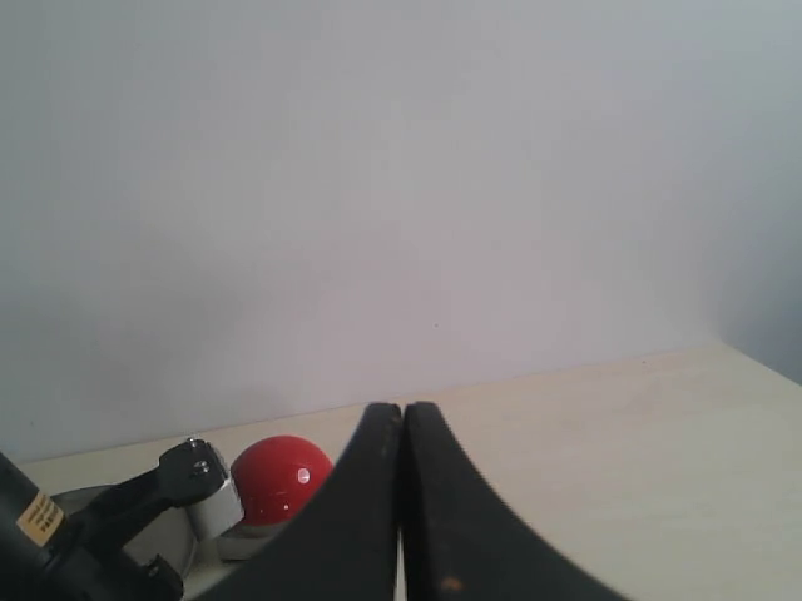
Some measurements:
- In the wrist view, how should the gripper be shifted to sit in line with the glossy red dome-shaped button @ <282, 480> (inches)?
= left 3.3 / down 9.4
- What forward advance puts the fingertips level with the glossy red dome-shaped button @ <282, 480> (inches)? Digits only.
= 11.4
